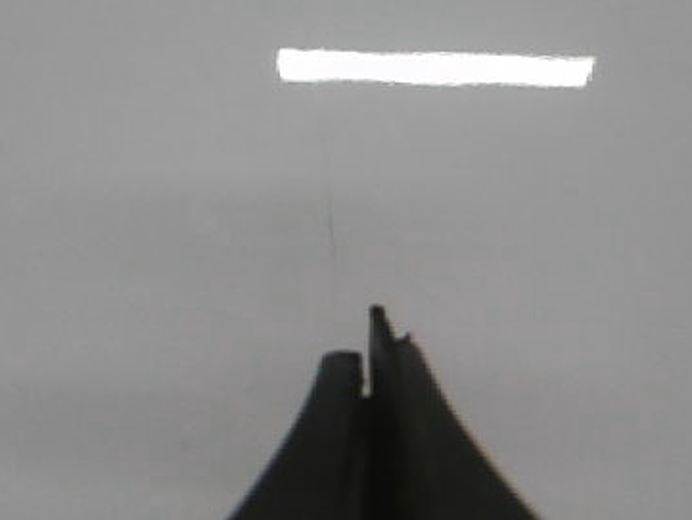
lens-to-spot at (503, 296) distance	303 millimetres
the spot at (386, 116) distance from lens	302 millimetres
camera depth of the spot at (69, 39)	310 millimetres
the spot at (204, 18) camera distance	305 millimetres
